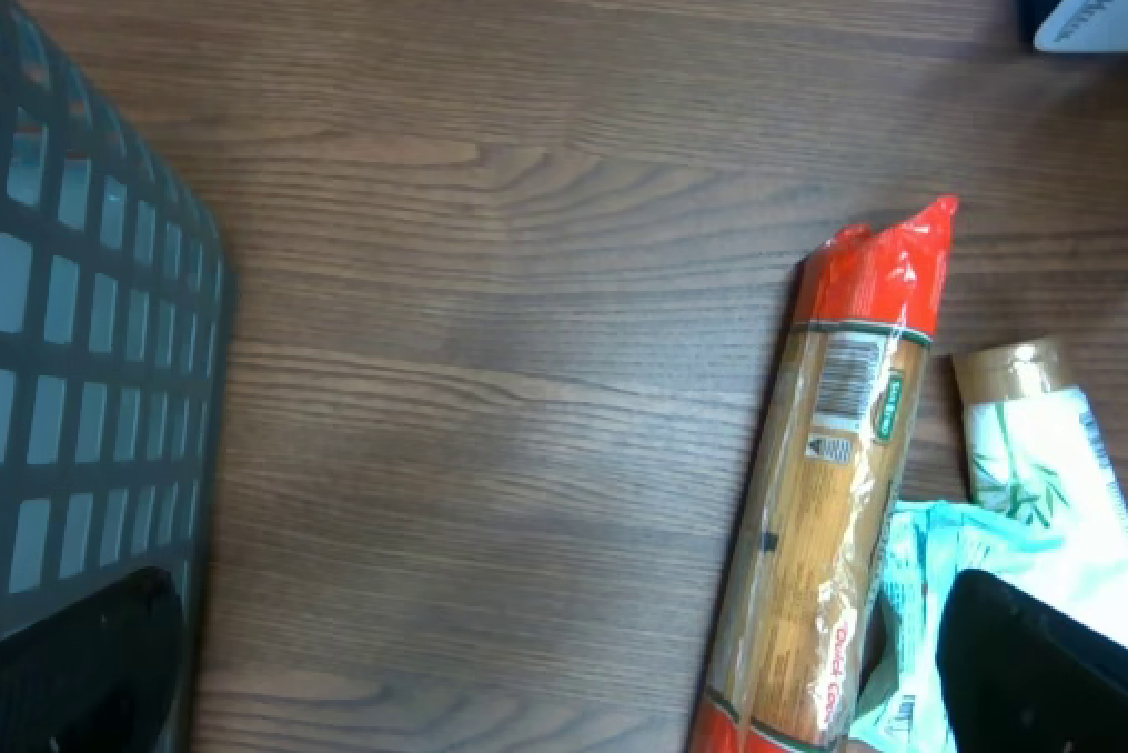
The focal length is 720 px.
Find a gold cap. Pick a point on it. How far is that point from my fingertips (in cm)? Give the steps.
Where the fingertips would meet: pixel (541, 611), depth ≈ 9.5 cm
Gold cap: pixel (1018, 372), depth ≈ 33.8 cm
Ahead = object depth − fingertip depth = 33.8 − 9.5 = 24.3 cm
Right of the fingertips ≈ 22.2 cm
Down from the fingertips ≈ -2.6 cm
Straight-line distance = √(ahead² + right² + down²) = √(24.3² + 22.2² + (-2.6)²) = 33.0 cm
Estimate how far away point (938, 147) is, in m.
0.388
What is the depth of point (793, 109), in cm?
39.2
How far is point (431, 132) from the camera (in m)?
0.392
